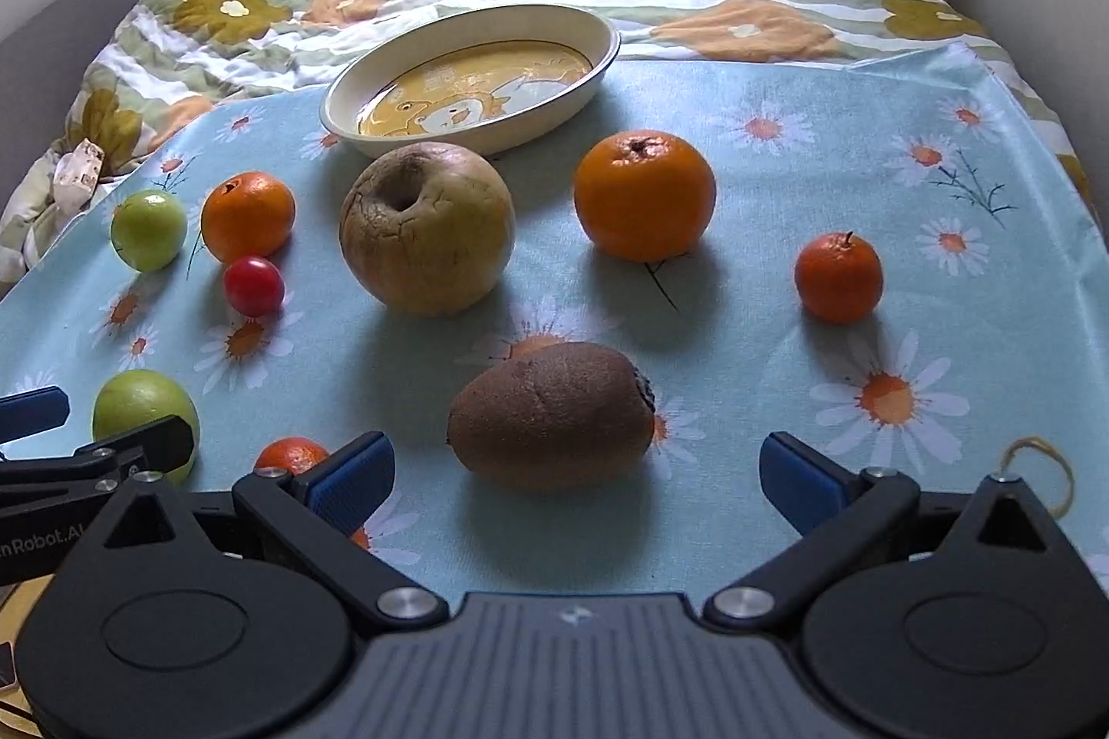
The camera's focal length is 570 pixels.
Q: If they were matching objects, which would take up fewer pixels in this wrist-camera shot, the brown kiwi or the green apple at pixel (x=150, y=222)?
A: the green apple
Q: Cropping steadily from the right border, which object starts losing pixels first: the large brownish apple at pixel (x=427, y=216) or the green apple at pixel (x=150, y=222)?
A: the large brownish apple
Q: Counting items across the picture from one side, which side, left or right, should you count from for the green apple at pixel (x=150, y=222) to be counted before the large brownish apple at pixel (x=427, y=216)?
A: left
